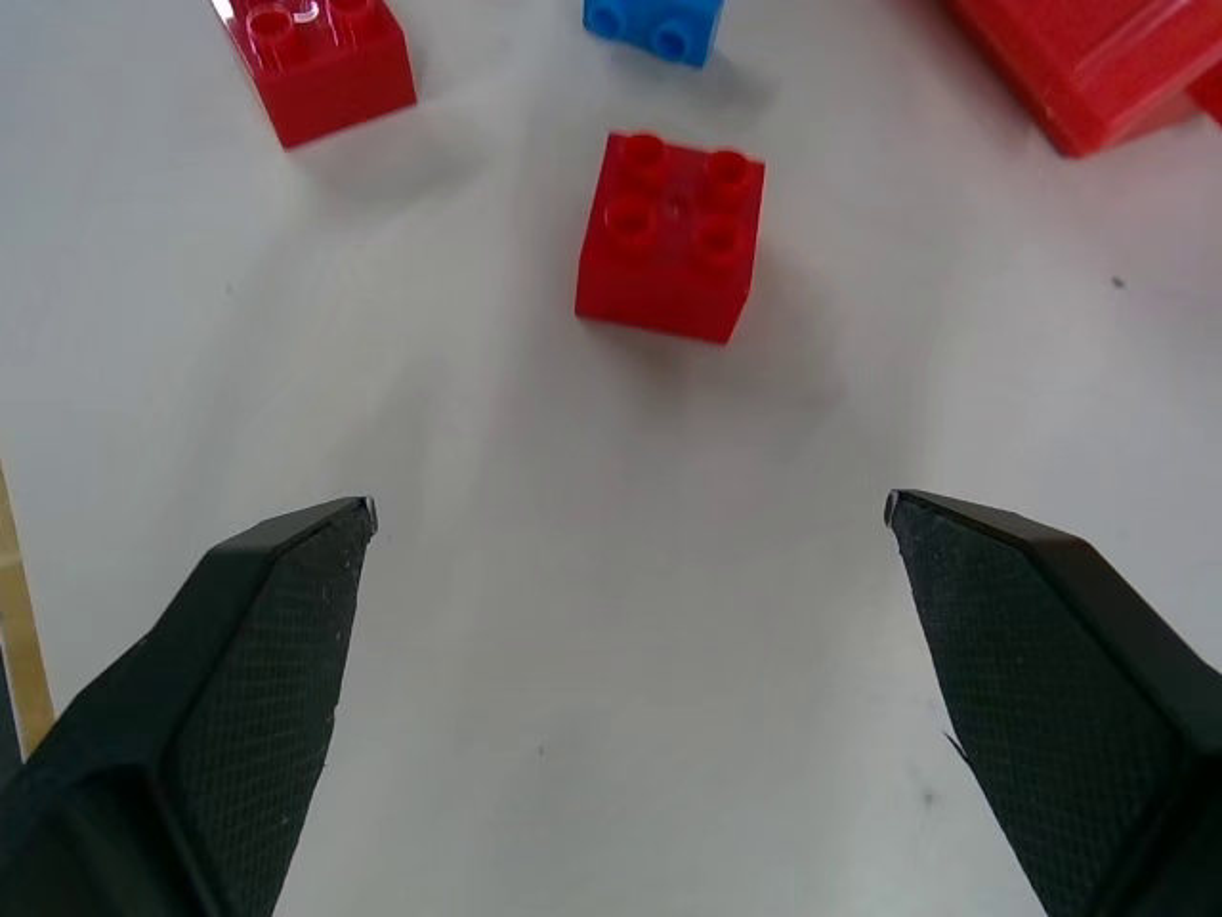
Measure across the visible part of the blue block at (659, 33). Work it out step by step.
True size ≈ 3.0 cm
Edges: (594, 33), (715, 33)
Size in pixels = 715 - 594 = 121 px
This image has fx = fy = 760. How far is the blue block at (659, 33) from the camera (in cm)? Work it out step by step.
Distance from the camera = focal length * true size / size in pixels = 760 * 3.0 / 121 = 18.8 cm
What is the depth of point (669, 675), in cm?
13.7
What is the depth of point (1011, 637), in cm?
7.5
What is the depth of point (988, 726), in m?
0.080
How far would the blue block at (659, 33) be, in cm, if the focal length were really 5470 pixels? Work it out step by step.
Distance from the camera = focal length * true size / size in pixels = 5470 * 3.0 / 121 = 135.6 cm
